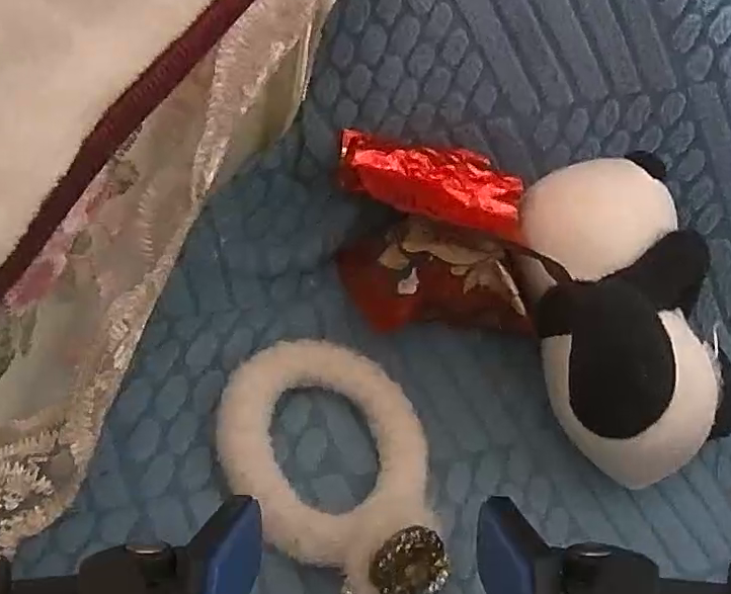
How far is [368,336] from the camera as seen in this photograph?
0.755ft

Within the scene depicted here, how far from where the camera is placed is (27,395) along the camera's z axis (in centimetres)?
16.1

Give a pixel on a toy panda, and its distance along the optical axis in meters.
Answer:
(624, 348), 0.183 meters

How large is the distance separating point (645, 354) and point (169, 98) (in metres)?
0.132

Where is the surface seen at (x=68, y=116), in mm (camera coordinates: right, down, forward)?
(-52, -32, 124)

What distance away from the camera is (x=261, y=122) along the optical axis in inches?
9.27

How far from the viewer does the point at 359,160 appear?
221mm

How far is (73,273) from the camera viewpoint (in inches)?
6.52

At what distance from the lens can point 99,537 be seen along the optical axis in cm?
17.1

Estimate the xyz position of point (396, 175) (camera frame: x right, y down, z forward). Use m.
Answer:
(0.009, -0.036, 0.222)

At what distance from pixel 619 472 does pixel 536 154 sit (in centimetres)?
10.8

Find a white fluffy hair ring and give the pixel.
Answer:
(317, 456)

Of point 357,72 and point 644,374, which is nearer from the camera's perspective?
point 644,374

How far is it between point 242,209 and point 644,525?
0.537ft

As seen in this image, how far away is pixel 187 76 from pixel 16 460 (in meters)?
0.098

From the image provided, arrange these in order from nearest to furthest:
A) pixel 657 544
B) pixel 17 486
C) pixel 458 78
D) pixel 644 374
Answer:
1. pixel 17 486
2. pixel 644 374
3. pixel 657 544
4. pixel 458 78

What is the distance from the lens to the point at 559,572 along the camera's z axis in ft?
0.333

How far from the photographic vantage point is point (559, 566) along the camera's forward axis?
0.102 meters

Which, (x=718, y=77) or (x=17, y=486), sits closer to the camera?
(x=17, y=486)
